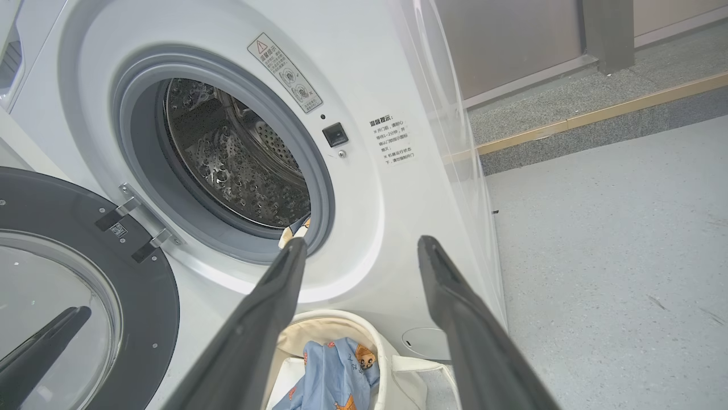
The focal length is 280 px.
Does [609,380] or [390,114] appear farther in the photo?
[609,380]

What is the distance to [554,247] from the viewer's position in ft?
2.100

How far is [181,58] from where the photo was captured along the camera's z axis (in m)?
0.301

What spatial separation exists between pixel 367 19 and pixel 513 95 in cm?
108.1

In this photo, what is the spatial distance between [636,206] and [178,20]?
916mm

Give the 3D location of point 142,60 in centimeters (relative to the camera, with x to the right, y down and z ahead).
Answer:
(-25.6, -16.9, 31.8)

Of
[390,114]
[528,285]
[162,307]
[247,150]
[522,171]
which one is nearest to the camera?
[390,114]

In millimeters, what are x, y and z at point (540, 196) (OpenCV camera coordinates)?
(502, -22, 780)

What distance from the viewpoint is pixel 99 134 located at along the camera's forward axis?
41.4cm

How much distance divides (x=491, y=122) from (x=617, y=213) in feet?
1.646

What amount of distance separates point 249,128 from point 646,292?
0.951 metres

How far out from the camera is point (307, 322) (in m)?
0.520

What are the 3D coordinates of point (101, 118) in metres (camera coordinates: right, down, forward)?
(-0.377, -0.125, 0.393)

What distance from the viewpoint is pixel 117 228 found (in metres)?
0.453

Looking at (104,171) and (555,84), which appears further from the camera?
(555,84)

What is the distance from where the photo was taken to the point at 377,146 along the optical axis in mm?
283

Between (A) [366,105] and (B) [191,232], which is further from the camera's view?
(B) [191,232]

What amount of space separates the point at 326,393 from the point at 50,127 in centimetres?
57.9

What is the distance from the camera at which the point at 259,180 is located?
737 mm

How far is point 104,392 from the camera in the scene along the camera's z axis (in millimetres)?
421

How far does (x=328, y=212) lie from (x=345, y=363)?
0.834 feet

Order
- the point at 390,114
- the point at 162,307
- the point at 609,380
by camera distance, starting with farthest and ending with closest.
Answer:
1. the point at 162,307
2. the point at 609,380
3. the point at 390,114

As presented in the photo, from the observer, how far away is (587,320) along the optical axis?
19.52 inches
